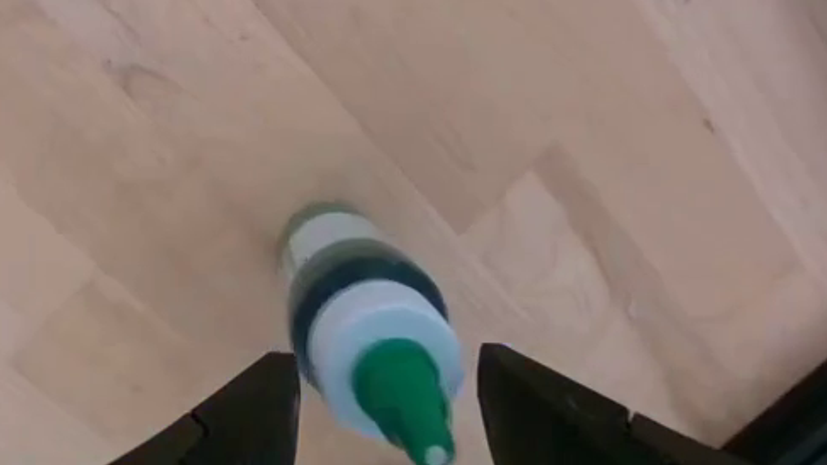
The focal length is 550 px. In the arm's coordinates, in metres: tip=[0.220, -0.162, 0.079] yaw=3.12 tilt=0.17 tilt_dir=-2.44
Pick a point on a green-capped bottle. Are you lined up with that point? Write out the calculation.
Green-capped bottle: at (369, 330)
Going straight down, the gripper lands at: (389, 364)
Offset right in the picture ≈ -0.006 m
Offset up in the picture ≈ 0.010 m
Picture right, in the arm's axes = (cos(yaw), sin(yaw)) = (cos(3.12), sin(3.12)) = (-1.000, 0.022)
Picture up, in the arm's axes = (-sin(yaw), cos(yaw)) = (-0.022, -1.000)
Move = offset right × picture right + offset up × picture up = -0.006 × (-1.000, 0.022) + 0.010 × (-0.022, -1.000) = (0.006, -0.010) m
Goal = tip + move = (0.220, -0.162) + (0.006, -0.010) = (0.226, -0.172) m
Length of the move = √(0.006² + (-0.010)²) = 0.012 m
Lined up (within 0.02 m)? 0.012 < 0.02, so yes
